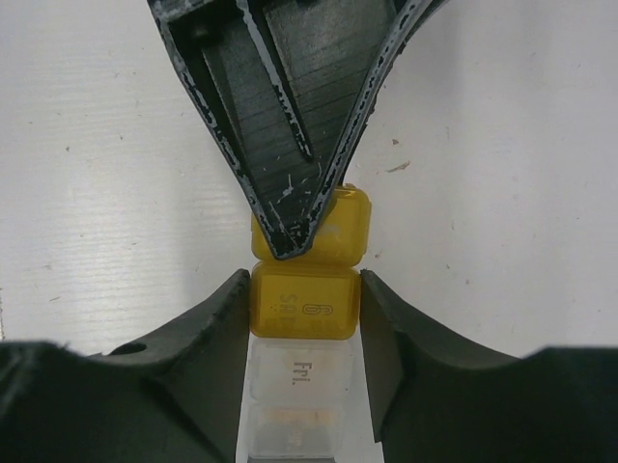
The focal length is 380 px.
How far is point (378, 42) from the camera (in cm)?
10.1
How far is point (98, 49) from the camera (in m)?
0.21
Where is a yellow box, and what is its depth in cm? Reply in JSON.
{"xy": [299, 301], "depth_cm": 13.7}
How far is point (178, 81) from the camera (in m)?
0.22
